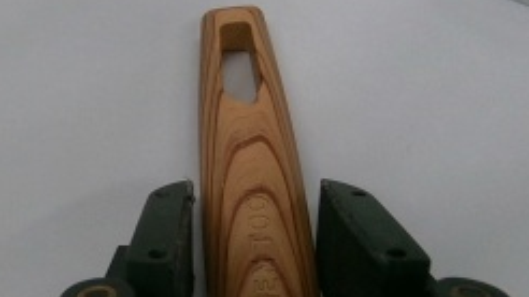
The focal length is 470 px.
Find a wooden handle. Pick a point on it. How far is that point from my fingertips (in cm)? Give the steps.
Where the fingertips would meet: at (248, 224), depth ~ 11.4 cm
Wooden handle: at (263, 293), depth ~ 8.3 cm
Forward = object depth - fingertip depth = 8.3 - 11.4 = -3.1 cm
Right of the fingertips ~ 0.0 cm
Down from the fingertips ~ 1.0 cm
Total distance = sqrt(forward**2 + right**2 + down**2) = sqrt((-3.1)**2 + 0.0**2 + 1.0**2) = 3.3 cm
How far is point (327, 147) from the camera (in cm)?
11.6
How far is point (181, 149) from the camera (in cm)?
11.7
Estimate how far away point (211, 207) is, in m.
0.09
